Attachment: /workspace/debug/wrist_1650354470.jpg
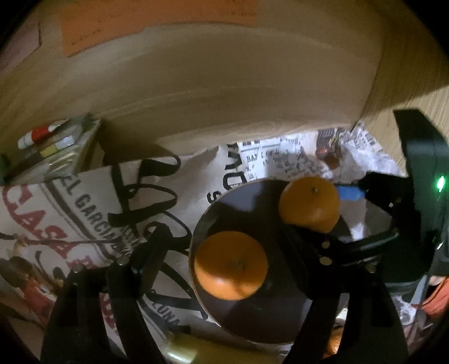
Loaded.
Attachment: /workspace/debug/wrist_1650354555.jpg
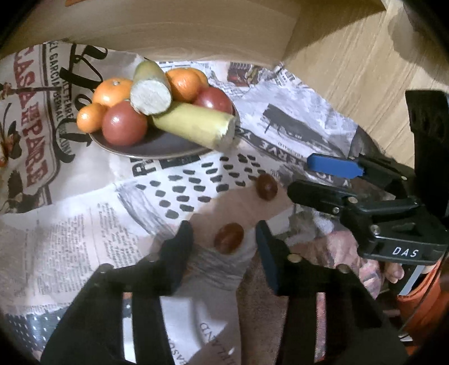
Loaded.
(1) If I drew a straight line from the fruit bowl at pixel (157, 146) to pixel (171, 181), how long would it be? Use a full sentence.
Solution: Measured point to point, the fruit bowl at pixel (157, 146) and pixel (171, 181) are 4.0 centimetres apart.
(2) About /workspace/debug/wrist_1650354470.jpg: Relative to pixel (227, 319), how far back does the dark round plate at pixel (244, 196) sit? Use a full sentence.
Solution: Relative to pixel (227, 319), the dark round plate at pixel (244, 196) is further back by 8.6 centimetres.
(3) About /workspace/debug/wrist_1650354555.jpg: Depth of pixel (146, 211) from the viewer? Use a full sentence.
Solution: The estimated depth of pixel (146, 211) from the camera is 12.8 centimetres.
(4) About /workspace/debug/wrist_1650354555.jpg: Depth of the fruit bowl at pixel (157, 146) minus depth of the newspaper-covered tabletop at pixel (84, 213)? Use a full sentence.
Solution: The additional distance from the camera to the fruit bowl at pixel (157, 146), beyond the newspaper-covered tabletop at pixel (84, 213), is 5.0 centimetres.
